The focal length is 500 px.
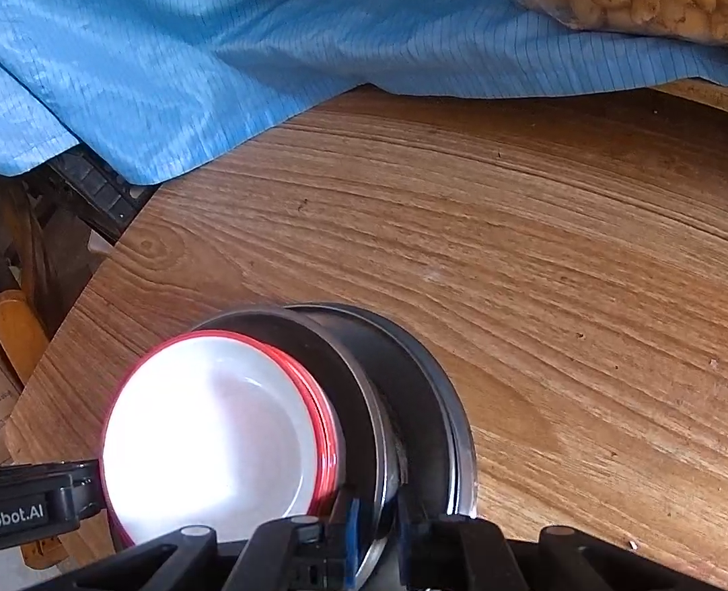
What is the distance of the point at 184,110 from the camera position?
374 millimetres

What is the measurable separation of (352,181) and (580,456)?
0.211 meters

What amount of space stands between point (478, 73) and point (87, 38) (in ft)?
0.934

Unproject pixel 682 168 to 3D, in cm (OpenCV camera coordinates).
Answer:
(17.1, -7.7, 22.7)

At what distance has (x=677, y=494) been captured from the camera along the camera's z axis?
152 millimetres

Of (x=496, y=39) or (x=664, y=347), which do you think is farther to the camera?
(x=496, y=39)

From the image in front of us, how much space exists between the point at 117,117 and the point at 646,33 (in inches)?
13.99

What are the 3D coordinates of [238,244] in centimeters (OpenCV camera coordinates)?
(-8.2, -3.5, 32.0)

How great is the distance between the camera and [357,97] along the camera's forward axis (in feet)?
1.186

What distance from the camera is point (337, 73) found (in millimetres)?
328

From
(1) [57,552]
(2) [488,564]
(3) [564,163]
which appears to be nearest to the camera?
(2) [488,564]

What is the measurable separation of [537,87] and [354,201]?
12.7 centimetres

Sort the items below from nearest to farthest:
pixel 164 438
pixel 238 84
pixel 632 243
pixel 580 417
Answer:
pixel 164 438
pixel 580 417
pixel 632 243
pixel 238 84

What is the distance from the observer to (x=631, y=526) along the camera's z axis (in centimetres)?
15.3

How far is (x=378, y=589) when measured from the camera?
12.9 centimetres

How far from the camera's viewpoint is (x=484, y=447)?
193mm

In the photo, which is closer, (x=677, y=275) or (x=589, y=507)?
(x=589, y=507)

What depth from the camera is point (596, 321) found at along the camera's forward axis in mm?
203

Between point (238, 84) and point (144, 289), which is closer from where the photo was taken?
point (144, 289)

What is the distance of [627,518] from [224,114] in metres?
0.393

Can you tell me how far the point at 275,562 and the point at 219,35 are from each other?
0.396 meters

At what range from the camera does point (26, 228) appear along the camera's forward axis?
1.870 ft

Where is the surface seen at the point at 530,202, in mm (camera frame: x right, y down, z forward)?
(87, -51, 251)
